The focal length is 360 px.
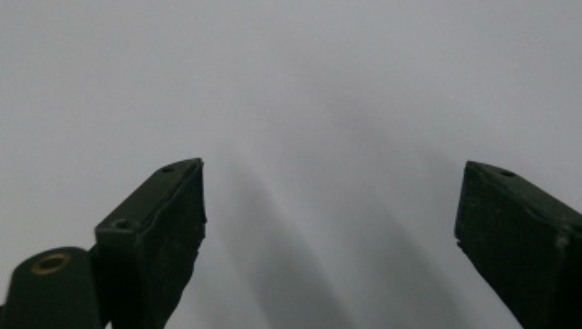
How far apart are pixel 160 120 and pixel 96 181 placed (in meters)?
0.04

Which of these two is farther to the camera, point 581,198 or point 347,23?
point 347,23

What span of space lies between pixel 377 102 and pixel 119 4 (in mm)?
145

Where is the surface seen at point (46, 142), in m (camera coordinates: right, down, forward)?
(-0.104, -0.010, 0.153)

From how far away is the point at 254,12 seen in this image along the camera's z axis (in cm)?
17.3

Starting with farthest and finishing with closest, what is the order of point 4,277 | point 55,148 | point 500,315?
1. point 55,148
2. point 4,277
3. point 500,315

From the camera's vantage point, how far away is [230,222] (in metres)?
0.13

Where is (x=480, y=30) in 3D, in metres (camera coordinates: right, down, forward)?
(0.084, -0.059, 0.154)

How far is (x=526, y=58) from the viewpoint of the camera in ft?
0.48

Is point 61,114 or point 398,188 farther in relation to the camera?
point 61,114

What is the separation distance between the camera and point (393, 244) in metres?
0.12

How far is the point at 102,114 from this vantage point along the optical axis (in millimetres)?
156

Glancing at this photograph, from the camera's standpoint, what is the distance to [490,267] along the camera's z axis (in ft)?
0.26

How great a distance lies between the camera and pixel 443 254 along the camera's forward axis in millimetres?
117

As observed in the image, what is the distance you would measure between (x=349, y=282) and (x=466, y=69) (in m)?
0.10

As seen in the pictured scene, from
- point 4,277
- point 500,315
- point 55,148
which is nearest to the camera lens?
point 500,315

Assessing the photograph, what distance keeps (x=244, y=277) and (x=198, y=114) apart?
70 mm

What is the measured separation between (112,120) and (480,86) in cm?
15.4

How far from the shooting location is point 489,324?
107 millimetres

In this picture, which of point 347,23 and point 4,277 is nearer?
point 4,277

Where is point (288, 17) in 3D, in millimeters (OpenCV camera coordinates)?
(-1, -71, 169)

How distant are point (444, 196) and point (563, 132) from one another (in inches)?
2.08

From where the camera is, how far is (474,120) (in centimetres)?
13.6
